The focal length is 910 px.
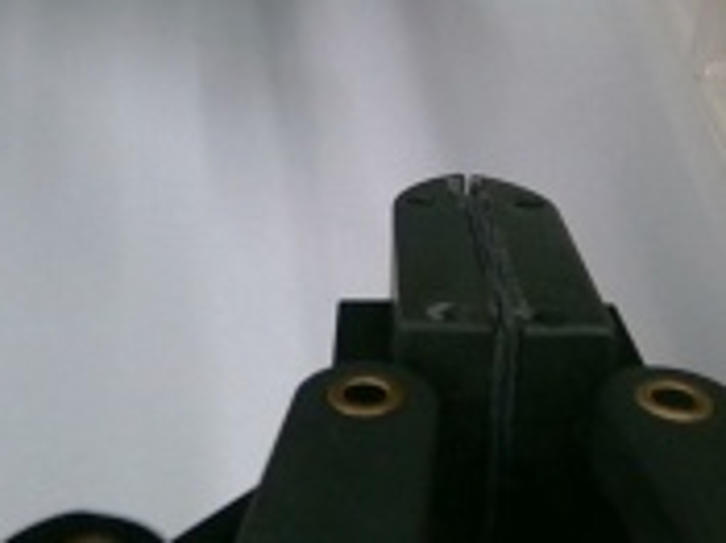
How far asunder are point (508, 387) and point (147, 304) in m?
0.23

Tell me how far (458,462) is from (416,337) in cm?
1.2

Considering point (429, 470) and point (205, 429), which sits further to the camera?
point (205, 429)

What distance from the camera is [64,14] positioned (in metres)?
0.35

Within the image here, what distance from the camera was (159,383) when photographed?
0.28m

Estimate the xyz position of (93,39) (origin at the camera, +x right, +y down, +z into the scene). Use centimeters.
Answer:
(-10.4, -9.0, 34.4)

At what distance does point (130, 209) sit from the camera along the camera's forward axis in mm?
310

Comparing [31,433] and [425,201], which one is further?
[31,433]

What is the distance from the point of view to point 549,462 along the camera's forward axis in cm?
8.4

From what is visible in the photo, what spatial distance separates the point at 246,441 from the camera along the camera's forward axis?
0.27 m

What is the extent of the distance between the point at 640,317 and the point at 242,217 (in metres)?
0.13

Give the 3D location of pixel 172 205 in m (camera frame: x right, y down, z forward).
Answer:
(-0.065, -0.023, 0.310)

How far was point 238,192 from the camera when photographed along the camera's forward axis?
12.20 inches

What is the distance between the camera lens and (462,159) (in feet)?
1.02

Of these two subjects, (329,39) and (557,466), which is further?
(329,39)

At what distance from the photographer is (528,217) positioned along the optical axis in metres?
0.11

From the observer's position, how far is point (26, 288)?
30.0 cm

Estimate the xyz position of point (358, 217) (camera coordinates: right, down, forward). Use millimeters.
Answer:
(-1, -18, 302)

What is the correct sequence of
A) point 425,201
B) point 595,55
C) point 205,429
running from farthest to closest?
point 595,55, point 205,429, point 425,201

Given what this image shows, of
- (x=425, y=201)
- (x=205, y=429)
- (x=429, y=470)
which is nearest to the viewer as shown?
(x=429, y=470)

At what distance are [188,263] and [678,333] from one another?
0.16 metres

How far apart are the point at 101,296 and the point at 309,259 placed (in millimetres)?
68

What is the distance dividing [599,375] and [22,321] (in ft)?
0.82
